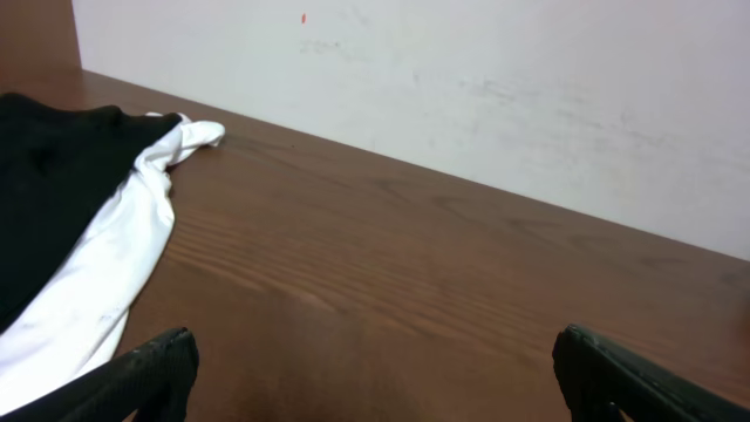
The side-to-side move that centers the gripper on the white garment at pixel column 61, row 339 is 19.8 centimeters left.
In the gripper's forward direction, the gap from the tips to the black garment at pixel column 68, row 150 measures 29.9 centimeters.
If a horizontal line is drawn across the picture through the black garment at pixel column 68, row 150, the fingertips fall below it.
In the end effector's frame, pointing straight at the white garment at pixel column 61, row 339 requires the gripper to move down.
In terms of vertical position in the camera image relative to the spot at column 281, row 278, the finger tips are further down.
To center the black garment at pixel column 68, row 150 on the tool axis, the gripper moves 31.4 centimeters left and 4.0 centimeters down.
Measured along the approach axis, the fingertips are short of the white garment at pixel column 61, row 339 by 10.6 centimeters.
